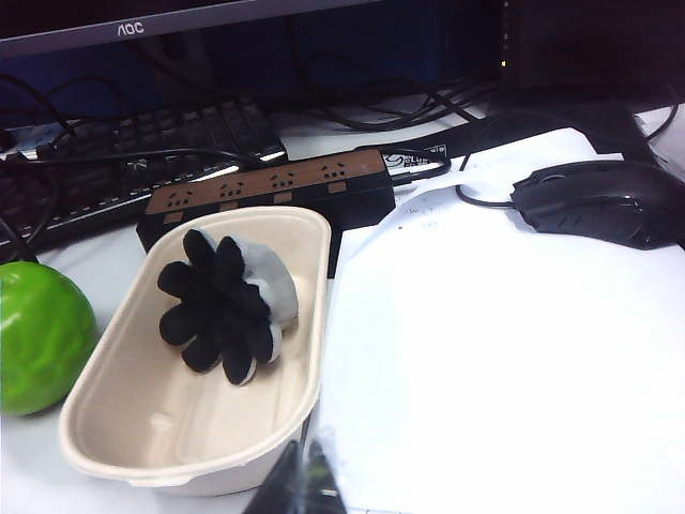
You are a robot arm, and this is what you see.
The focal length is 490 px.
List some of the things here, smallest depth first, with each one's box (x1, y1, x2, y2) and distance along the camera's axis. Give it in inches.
- beige oval container: [59, 207, 331, 496], 9.7 in
- green ball: [0, 261, 96, 414], 9.8 in
- black gray octopus plush: [157, 229, 299, 384], 9.9 in
- white paper sheet: [318, 187, 685, 514], 10.2 in
- black computer mouse: [512, 161, 685, 250], 12.2 in
- brown black power strip: [137, 149, 395, 274], 14.3 in
- white paper sheet: [341, 128, 623, 258], 15.8 in
- black keyboard: [0, 102, 287, 261], 16.0 in

